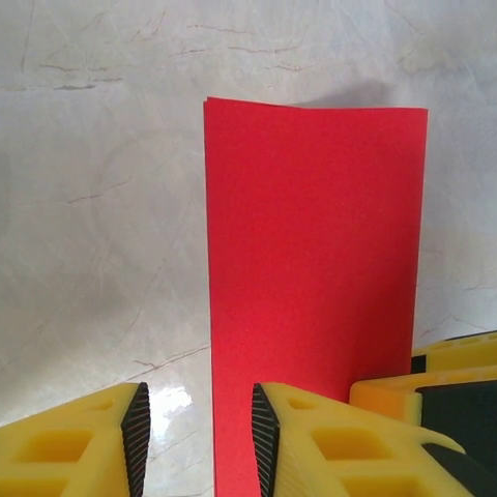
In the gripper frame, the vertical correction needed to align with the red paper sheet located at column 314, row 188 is 2.8 centimeters up.
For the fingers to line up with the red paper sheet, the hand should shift 4.1 centimeters right.
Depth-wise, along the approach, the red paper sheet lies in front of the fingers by 7.1 centimeters.
